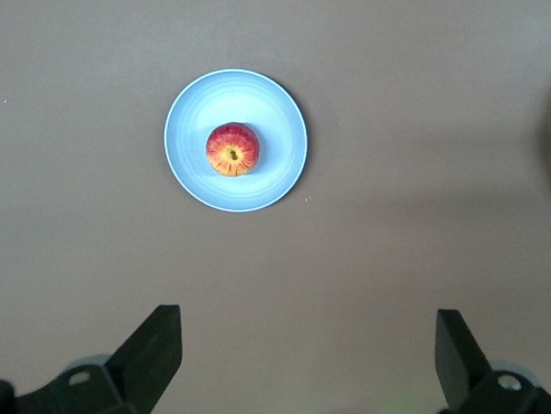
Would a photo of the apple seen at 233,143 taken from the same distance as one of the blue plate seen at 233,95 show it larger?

no

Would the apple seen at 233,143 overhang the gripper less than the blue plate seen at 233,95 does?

yes

